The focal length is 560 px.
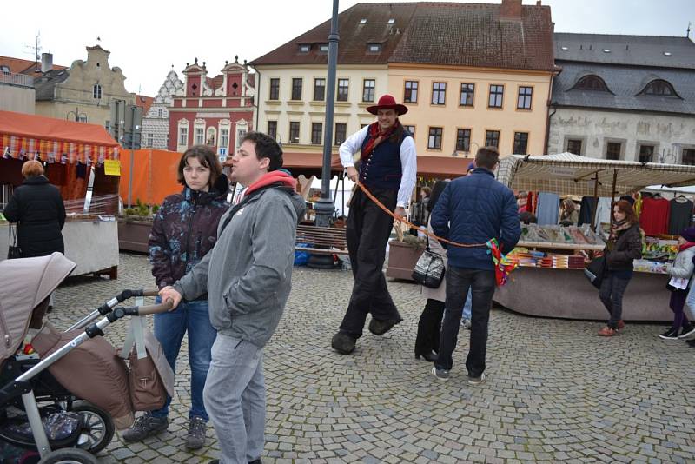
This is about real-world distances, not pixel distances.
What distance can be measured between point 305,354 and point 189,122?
140 feet

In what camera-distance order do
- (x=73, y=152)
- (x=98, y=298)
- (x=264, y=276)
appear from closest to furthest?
1. (x=264, y=276)
2. (x=98, y=298)
3. (x=73, y=152)

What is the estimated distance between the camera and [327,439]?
345cm

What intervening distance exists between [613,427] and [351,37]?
3764cm

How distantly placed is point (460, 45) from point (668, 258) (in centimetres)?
3089

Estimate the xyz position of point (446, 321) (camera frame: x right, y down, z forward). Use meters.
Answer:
(0.82, 0.74, 4.66)

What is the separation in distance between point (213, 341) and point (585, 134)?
114 ft

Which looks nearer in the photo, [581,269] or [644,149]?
[581,269]

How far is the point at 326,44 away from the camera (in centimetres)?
3853

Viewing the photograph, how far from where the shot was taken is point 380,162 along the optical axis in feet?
16.6

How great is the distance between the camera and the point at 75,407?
2.84 meters

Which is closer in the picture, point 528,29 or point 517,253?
point 517,253

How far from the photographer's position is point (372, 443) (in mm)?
3430

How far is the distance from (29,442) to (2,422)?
0.19m

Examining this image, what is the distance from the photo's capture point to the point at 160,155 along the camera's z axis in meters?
18.2

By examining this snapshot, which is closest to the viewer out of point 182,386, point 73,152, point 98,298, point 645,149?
point 182,386

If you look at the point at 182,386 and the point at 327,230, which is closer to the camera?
the point at 182,386

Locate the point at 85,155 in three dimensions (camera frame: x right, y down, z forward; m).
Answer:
(-4.38, -1.29, 9.33)

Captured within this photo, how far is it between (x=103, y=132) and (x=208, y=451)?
27.2 feet

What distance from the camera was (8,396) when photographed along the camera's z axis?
2572 millimetres

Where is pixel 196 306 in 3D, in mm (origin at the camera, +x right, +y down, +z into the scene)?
(-864, 426, 3199)

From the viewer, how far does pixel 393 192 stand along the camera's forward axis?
508 cm

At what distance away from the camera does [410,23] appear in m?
38.0
